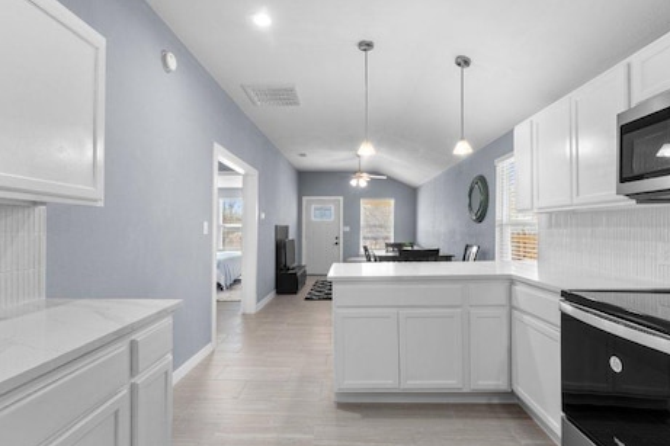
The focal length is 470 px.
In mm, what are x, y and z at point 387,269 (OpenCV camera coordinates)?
(385, 344, 3417)

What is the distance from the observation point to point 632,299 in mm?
1849

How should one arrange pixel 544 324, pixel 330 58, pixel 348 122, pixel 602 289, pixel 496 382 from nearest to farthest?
1. pixel 602 289
2. pixel 544 324
3. pixel 496 382
4. pixel 330 58
5. pixel 348 122

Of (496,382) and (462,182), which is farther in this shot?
(462,182)

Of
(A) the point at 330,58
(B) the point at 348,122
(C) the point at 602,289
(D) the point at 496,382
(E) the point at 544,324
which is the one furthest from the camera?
(B) the point at 348,122

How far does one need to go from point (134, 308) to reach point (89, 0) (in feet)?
5.51

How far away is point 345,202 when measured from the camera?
37.5ft

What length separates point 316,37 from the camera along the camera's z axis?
11.7 feet

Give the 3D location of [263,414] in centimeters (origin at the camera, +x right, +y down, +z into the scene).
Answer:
(-44, 119, 286)

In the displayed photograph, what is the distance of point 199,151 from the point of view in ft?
13.6

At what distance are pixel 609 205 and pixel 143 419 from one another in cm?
236

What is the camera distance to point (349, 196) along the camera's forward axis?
37.5ft

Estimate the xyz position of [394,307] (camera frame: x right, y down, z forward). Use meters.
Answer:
(0.38, 0.54, 2.98)

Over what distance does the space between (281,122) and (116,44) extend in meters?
3.69

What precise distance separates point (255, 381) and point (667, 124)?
9.75ft

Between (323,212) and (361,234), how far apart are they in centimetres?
108

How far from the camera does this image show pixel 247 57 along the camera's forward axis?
3988mm

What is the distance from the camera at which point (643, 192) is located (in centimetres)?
201

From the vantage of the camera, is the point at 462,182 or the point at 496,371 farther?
the point at 462,182

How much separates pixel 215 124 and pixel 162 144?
1.35 m

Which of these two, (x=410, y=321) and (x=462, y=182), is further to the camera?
(x=462, y=182)

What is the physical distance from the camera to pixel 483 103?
4.63 meters

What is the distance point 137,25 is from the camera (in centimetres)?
295
